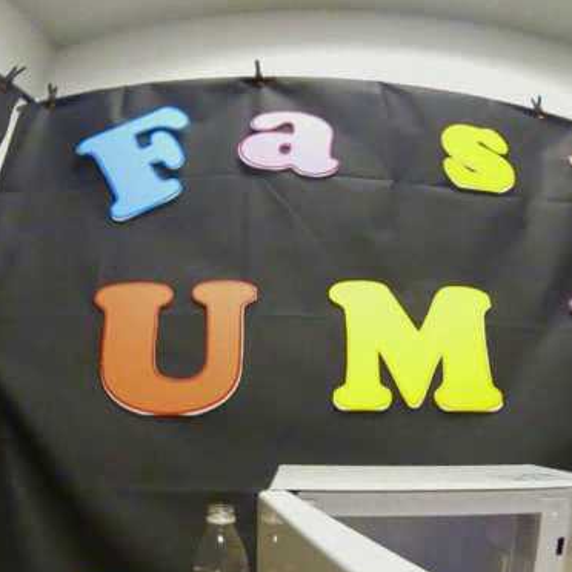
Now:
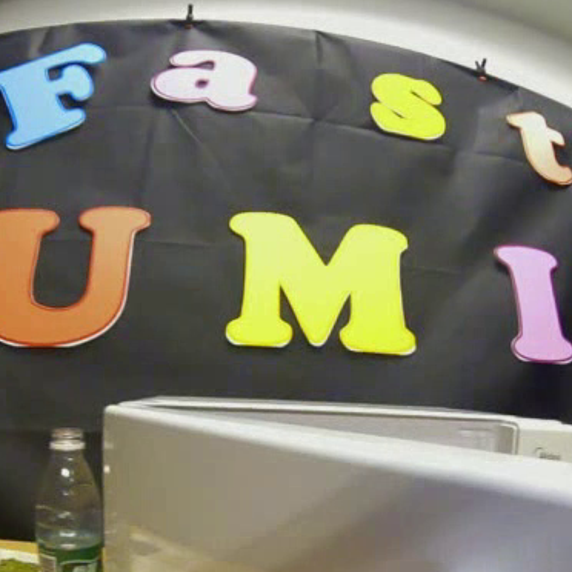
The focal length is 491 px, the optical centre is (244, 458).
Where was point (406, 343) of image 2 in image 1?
[495, 400]
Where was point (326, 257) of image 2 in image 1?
[418, 322]
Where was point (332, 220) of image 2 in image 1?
[421, 284]
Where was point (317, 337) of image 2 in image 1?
[414, 399]
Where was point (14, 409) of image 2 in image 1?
[145, 472]
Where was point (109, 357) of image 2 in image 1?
[230, 423]
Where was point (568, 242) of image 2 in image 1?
out of view
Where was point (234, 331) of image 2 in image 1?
[340, 397]
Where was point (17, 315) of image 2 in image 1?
[144, 386]
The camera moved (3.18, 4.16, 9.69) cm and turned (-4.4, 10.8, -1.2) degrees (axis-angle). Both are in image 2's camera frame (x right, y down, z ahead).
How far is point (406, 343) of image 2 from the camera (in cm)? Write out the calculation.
In image 1: (495, 400)
Lens distortion: too large to triangulate
Depth by eye: about 81.6 cm
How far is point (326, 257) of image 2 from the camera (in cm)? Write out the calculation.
In image 1: (418, 322)
Lens distortion: too large to triangulate
Depth by eye: about 79.2 cm
